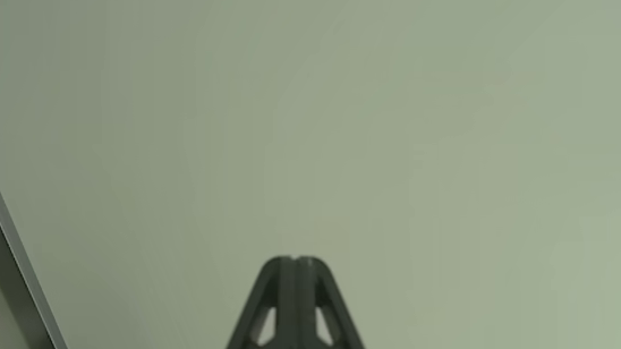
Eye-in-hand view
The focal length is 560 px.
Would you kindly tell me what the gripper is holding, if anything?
Nothing that can be seen
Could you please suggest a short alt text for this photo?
Dark gripper before a plain, pale greenish surface
Work out how far the point at (388, 103) is from the camera's viewpoint.
approximately 59cm
Based on this photo, what's the distance between the point at (459, 138) and the point at (34, 255)?
approximately 55cm
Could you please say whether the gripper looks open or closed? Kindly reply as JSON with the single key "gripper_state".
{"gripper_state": "closed"}
